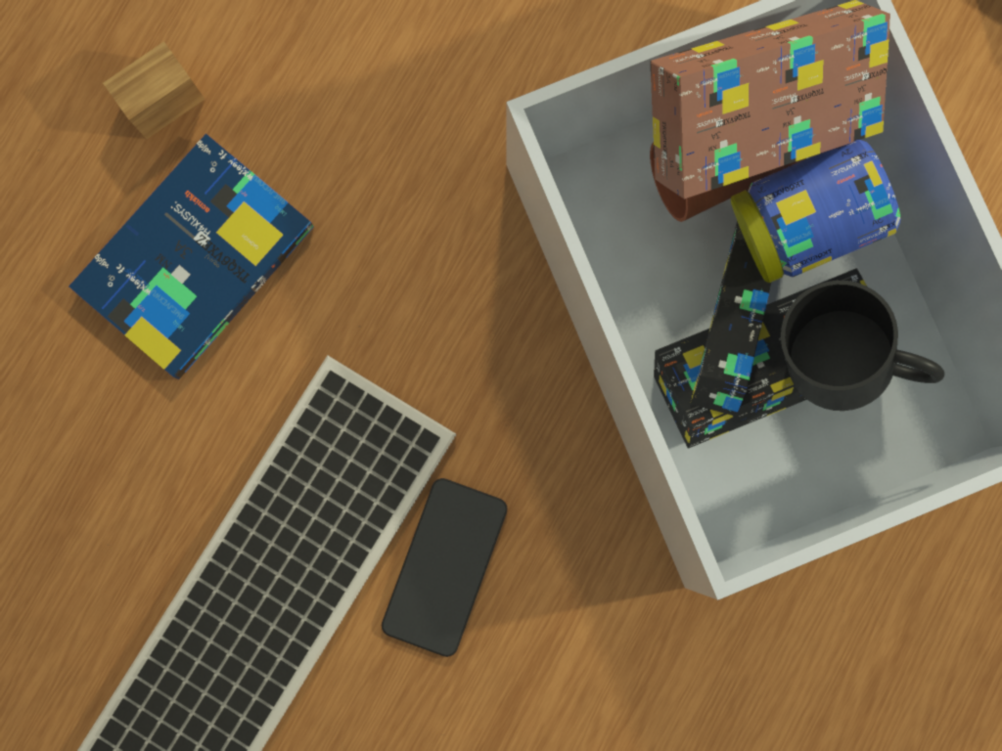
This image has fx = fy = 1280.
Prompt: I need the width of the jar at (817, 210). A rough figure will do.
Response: 3 in

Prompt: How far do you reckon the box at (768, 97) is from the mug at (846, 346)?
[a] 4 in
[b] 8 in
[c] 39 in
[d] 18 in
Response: b

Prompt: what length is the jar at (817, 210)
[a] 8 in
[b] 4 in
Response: b

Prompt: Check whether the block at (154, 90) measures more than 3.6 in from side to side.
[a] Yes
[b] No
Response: b

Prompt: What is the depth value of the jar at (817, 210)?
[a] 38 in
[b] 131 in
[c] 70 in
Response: a

